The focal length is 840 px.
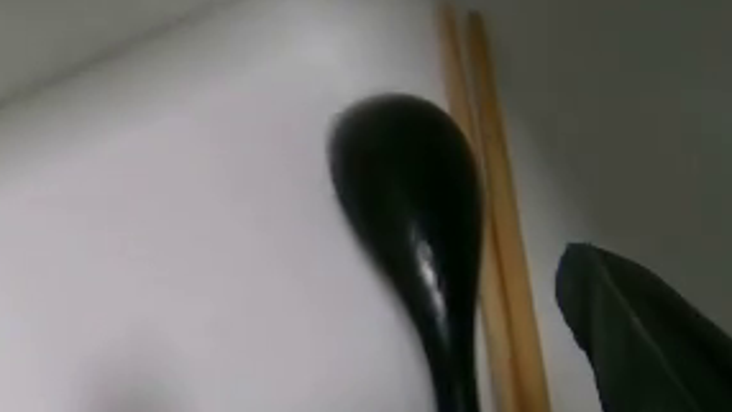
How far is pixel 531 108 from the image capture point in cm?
27.3

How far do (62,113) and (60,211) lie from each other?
0.093 ft

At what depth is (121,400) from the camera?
217mm

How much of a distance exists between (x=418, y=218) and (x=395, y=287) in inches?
0.79

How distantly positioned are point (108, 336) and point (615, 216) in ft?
0.50

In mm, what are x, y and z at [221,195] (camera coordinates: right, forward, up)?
(-42, 240, 3)

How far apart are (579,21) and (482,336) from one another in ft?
0.35

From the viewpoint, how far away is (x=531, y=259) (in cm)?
25.6

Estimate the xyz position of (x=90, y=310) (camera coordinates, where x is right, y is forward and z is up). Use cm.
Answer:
(-7.6, 22.2, -2.9)

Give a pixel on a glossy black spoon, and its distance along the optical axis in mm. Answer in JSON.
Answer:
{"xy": [415, 208], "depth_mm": 222}

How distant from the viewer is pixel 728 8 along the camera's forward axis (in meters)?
0.30

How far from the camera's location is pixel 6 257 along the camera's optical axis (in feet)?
0.72

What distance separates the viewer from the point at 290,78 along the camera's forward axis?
0.25 m

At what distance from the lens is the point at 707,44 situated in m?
0.29

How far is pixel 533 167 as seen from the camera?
10.54 inches
